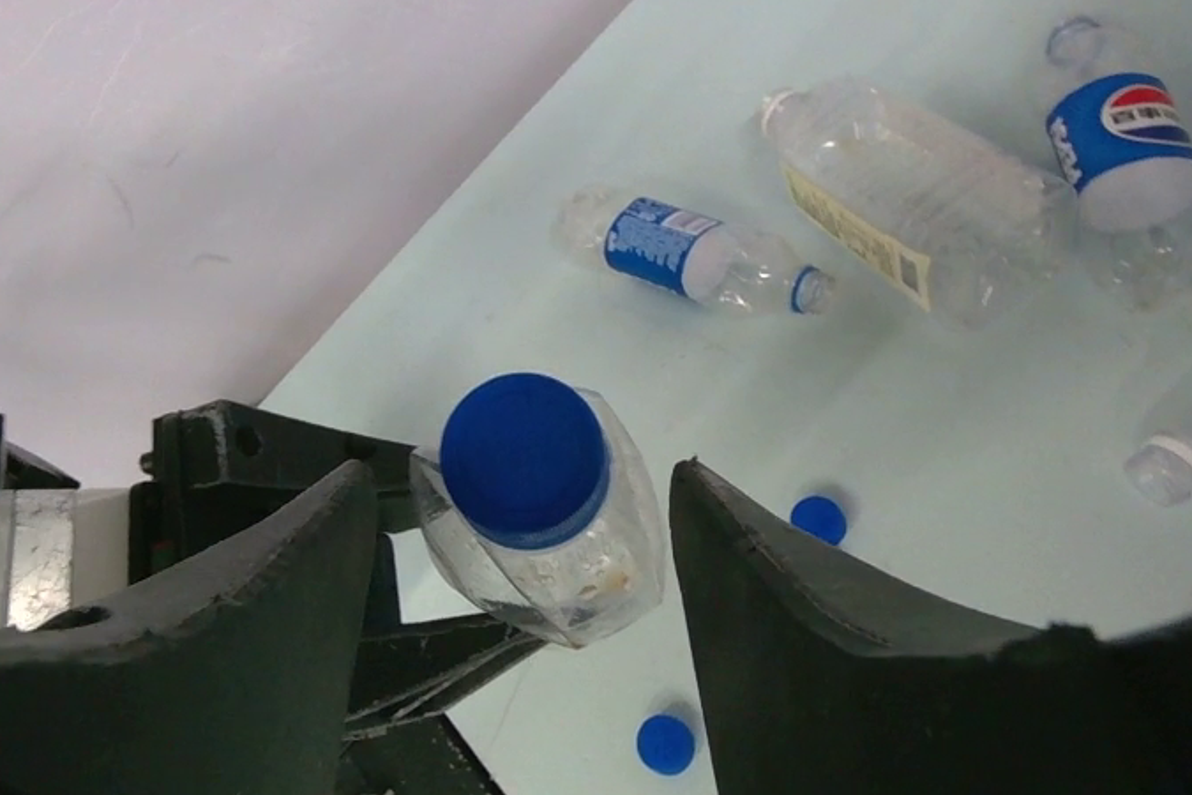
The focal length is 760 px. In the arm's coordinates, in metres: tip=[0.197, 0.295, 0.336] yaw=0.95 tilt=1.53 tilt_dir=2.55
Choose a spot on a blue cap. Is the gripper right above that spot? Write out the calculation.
Blue cap: at (525, 465)
Going straight down, the gripper lands at: (520, 479)
Error right in the picture ~ 0.009 m
Error up in the picture ~ -0.008 m
Picture right, in the arm's axes = (cos(yaw), sin(yaw)) = (cos(0.95), sin(0.95)) = (0.582, 0.813)
Picture up, in the arm's axes = (-sin(yaw), cos(yaw)) = (-0.813, 0.582)
Move = error right * picture right + error up * picture up = 0.009 * (0.582, 0.813) + (-0.008) * (-0.813, 0.582) = (0.012, 0.003) m
Target = tip + move = (0.197, 0.295) + (0.012, 0.003) = (0.209, 0.298) m
Distance to move = sqrt(0.012**2 + 0.003**2) = 0.012 m
Lined up (within 0.02 m)? 0.012 < 0.02, so yes
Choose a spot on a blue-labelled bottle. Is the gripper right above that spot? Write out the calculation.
Blue-labelled bottle: at (733, 267)
Going straight down, the gripper lands at: (520, 479)
Error right in the picture ~ 0.013 m
Error up in the picture ~ 0.292 m
Picture right, in the arm's axes = (cos(yaw), sin(yaw)) = (cos(0.95), sin(0.95)) = (0.582, 0.813)
Picture up, in the arm's axes = (-sin(yaw), cos(yaw)) = (-0.813, 0.582)
Move = error right * picture right + error up * picture up = 0.013 * (0.582, 0.813) + 0.292 * (-0.813, 0.582) = (-0.230, 0.181) m
Target = tip + move = (0.197, 0.295) + (-0.230, 0.181) = (-0.033, 0.476) m
Distance to move = sqrt((-0.230)**2 + 0.181**2) = 0.293 m
Lined up (within 0.02 m)? 0.293 >= 0.02, so no
